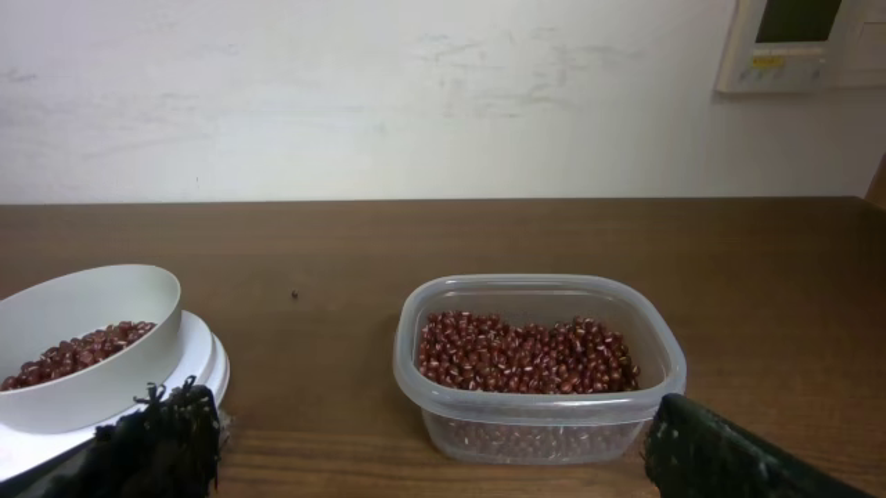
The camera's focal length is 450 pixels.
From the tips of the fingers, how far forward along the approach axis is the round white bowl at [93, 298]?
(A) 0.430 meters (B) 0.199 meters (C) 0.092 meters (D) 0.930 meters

(B) 0.199 meters

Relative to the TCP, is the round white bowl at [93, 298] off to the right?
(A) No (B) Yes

(A) No

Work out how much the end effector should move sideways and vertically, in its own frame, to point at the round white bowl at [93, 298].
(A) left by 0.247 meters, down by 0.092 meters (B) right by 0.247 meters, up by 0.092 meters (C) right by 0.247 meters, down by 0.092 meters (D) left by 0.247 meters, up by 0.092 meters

(A) left by 0.247 meters, down by 0.092 meters

